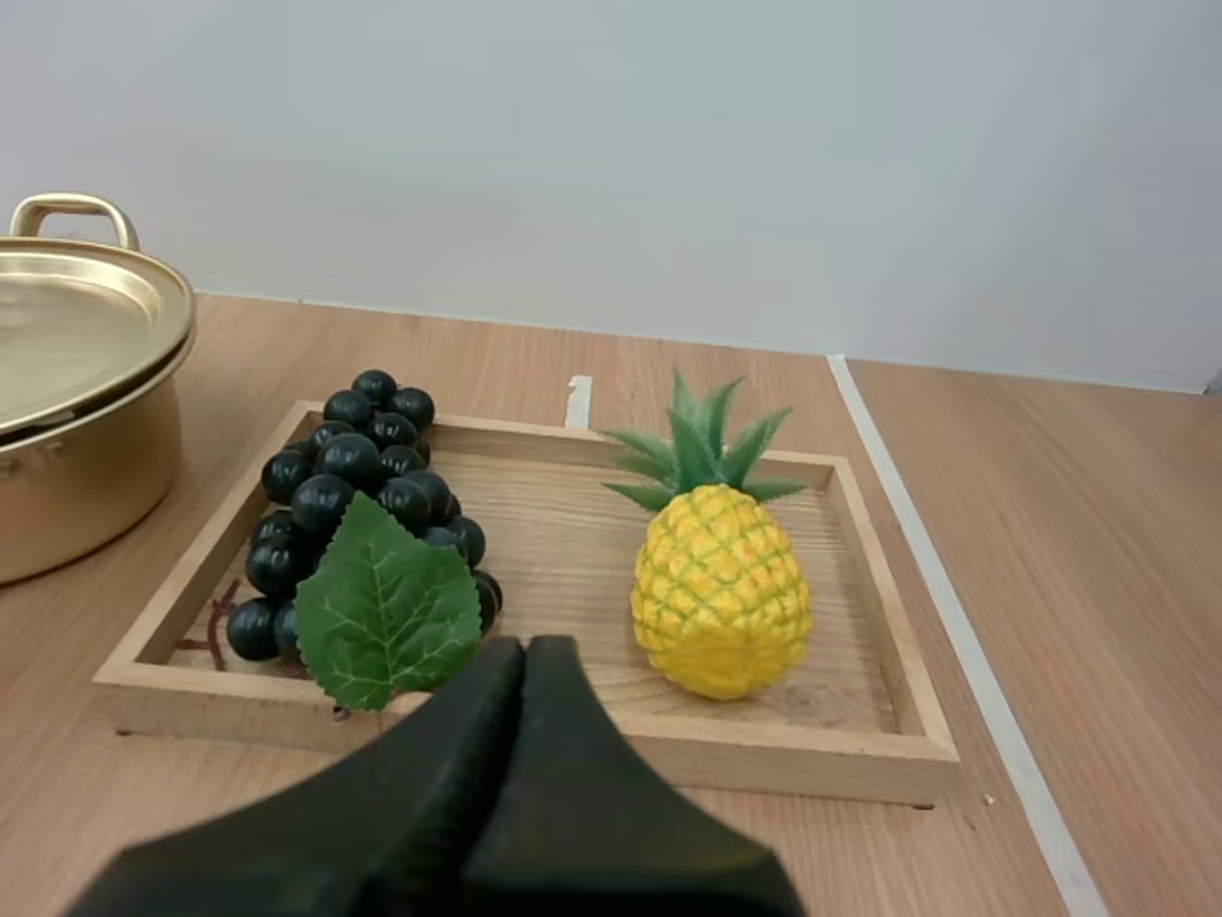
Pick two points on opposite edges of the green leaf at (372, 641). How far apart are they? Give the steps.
Real span ≈ 5.0 cm
Edges: (336, 700), (431, 547)
Span in pixels = √((431 - 336)² + (700 - 547)²) = 180 px
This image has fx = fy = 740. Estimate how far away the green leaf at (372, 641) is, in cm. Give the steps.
Distance = focal length × real span / span in pixels = 740 × 5.0 / 180 = 20.6 cm
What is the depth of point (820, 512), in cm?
33.9
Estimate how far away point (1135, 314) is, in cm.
46.7
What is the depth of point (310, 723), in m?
0.22
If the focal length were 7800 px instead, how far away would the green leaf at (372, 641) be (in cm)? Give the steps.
Distance = focal length × real span / span in pixels = 7800 × 5.0 / 180 = 216.7 cm
